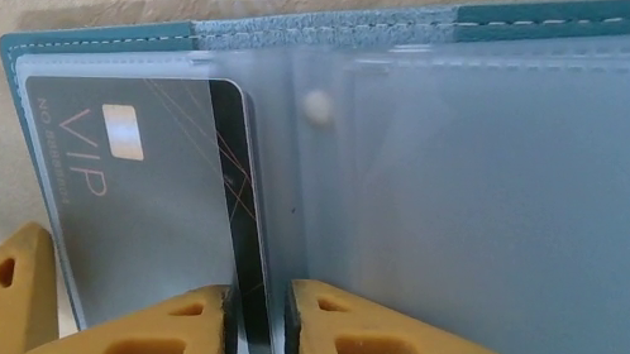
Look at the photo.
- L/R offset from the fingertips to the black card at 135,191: 2.7 cm to the left
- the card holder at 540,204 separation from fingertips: 5.1 cm
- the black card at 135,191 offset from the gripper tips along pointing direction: 1.8 cm
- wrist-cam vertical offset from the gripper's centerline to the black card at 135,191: 1.3 cm up
